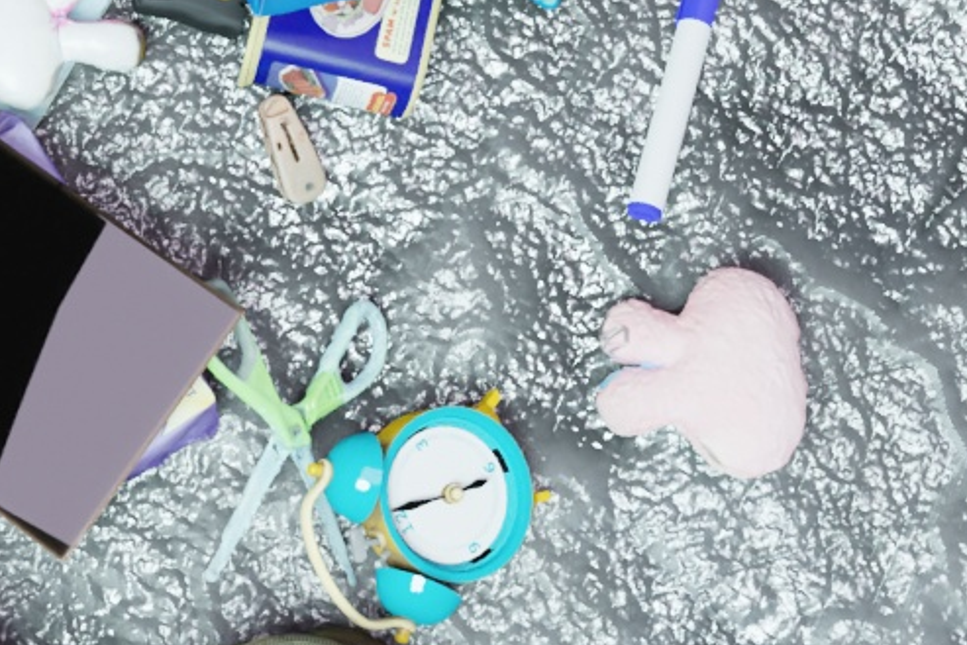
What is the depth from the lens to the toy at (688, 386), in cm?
91.5
